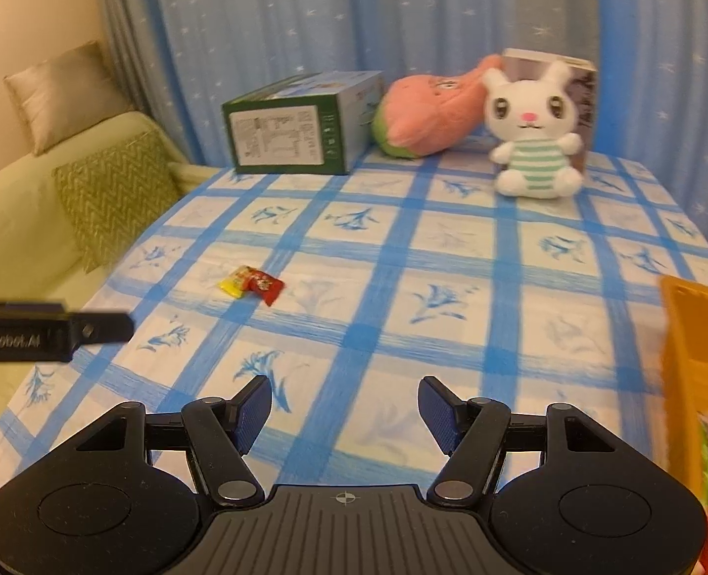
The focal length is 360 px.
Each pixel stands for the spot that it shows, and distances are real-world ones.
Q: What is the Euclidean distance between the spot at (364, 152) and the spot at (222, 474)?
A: Around 58.7 cm.
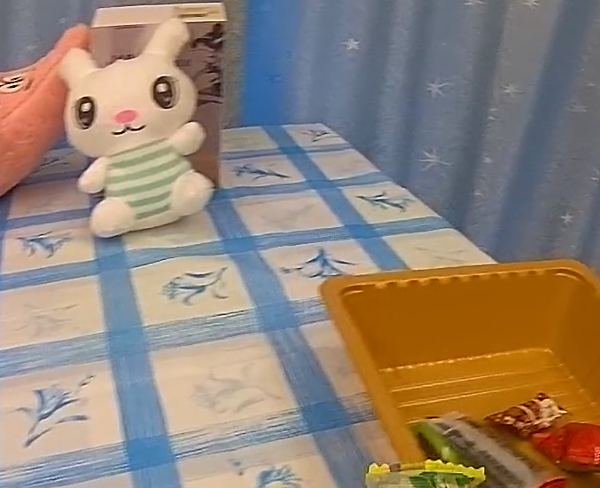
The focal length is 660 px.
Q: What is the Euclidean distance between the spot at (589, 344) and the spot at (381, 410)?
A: Around 20.6 cm.
